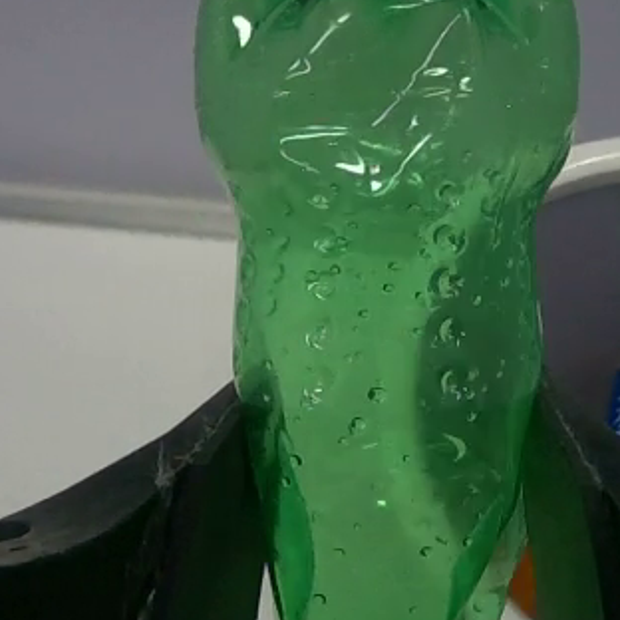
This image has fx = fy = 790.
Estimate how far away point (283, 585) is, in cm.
12.9
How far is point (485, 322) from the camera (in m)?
0.12
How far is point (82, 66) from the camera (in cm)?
60.0
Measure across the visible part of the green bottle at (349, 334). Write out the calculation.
True span ≈ 4.7 cm
Endpoints: (235, 334), (539, 334)
Apparent span = 539 - 235 = 304 px
